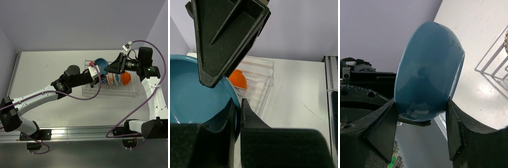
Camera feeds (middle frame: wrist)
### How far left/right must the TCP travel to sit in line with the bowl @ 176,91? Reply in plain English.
7.9 cm left, more or less.

